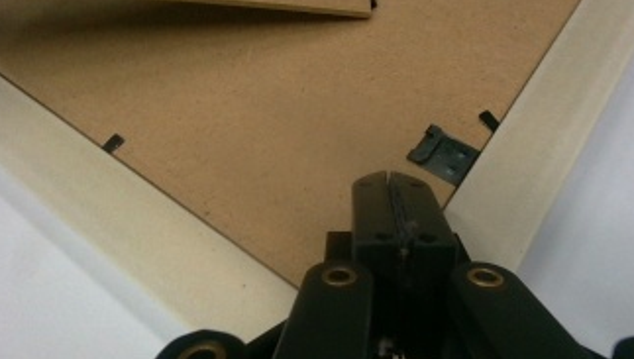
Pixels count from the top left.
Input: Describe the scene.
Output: A black gripper points at a corner of what looks like the back of a picture frame, with a brown board inside a pale border. Small dark tabs and a dark hanger-like plate sit along the board's edges, and part of a brown flap shows at the top. The frame lies on a white surface.
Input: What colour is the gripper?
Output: Mostly black
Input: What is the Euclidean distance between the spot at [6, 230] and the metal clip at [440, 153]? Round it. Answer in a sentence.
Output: Measured in 3D, the distance from the spot at [6, 230] to the metal clip at [440, 153] is 14 cm.
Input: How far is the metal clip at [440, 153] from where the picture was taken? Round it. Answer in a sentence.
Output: Along the camera's viewing axis, the metal clip at [440, 153] is 12 cm out.
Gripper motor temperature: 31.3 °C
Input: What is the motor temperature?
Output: 31.3 °C
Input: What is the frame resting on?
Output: A white surface
